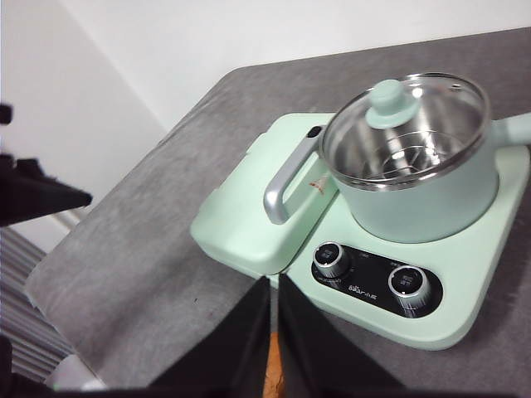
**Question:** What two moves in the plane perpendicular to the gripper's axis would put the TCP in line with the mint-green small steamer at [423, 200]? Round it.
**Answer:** 5 inches right and 2 inches down

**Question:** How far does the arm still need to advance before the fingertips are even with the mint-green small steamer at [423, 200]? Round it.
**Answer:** 8 inches

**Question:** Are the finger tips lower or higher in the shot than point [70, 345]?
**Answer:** higher

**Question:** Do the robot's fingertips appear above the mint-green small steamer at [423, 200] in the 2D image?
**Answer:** no

